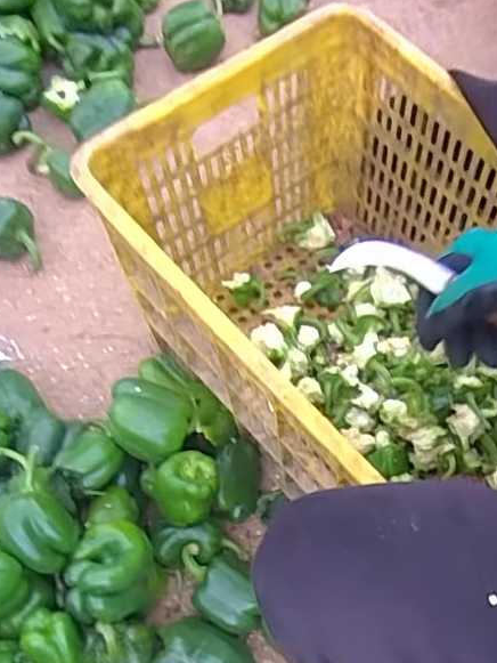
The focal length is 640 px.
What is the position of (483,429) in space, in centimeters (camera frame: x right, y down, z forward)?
(26.7, 11.2, 69.0)

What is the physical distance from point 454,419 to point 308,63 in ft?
1.326

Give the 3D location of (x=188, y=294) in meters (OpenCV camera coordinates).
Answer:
(-0.044, -0.022, 0.539)

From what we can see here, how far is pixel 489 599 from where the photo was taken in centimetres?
30.8

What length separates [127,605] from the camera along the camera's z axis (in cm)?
55.8

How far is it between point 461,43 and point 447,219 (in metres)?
0.499

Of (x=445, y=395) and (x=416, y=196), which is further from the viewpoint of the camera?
(x=416, y=196)

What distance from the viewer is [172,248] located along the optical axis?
0.773 m

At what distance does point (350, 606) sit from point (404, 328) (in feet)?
1.681

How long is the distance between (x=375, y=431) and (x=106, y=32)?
0.672m

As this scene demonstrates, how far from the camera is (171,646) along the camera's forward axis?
594 mm

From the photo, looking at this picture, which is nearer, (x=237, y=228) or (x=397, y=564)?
(x=397, y=564)

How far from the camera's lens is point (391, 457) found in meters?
0.709

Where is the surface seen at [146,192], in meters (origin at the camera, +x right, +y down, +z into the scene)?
(-0.095, -0.127, 0.702)

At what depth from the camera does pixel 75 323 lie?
88.4 centimetres

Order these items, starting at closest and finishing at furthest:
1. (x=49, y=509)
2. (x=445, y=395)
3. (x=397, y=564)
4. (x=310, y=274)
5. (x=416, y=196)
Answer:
1. (x=397, y=564)
2. (x=49, y=509)
3. (x=445, y=395)
4. (x=416, y=196)
5. (x=310, y=274)

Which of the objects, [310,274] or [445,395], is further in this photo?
[310,274]

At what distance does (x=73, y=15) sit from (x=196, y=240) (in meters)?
0.427

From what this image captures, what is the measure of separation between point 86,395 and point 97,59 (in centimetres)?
49.1

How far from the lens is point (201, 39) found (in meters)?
1.069

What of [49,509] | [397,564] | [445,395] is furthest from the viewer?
[445,395]

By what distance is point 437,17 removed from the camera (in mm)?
1158

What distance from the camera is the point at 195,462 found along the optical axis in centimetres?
62.8
